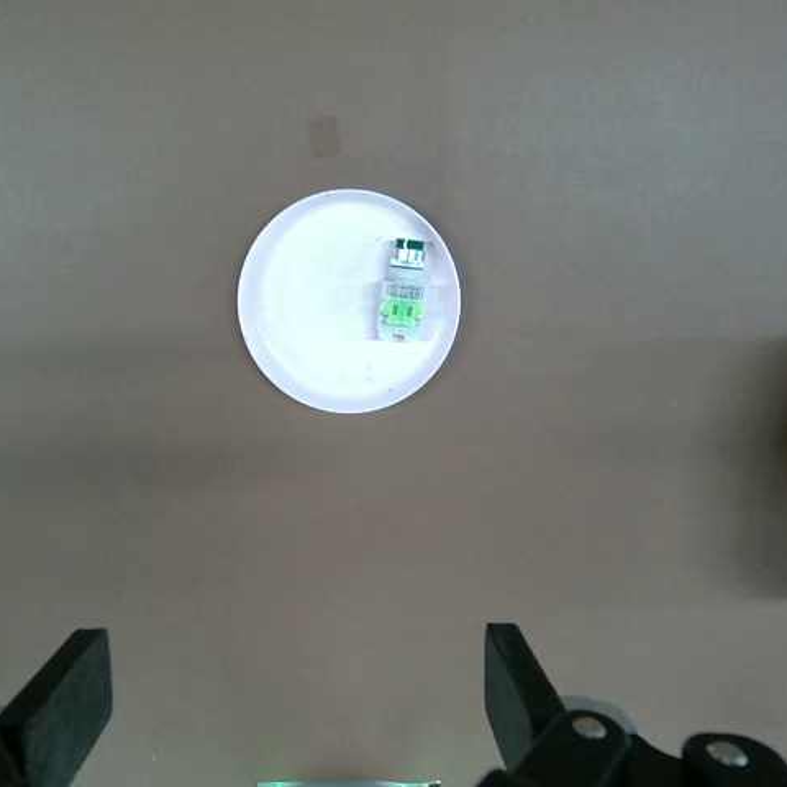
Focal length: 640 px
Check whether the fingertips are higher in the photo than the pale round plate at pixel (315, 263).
No.
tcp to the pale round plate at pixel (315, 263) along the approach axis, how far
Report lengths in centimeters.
38.4 cm.
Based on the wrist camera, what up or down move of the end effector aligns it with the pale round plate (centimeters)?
Up: 14.5 cm.
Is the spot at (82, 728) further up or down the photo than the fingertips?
Down.
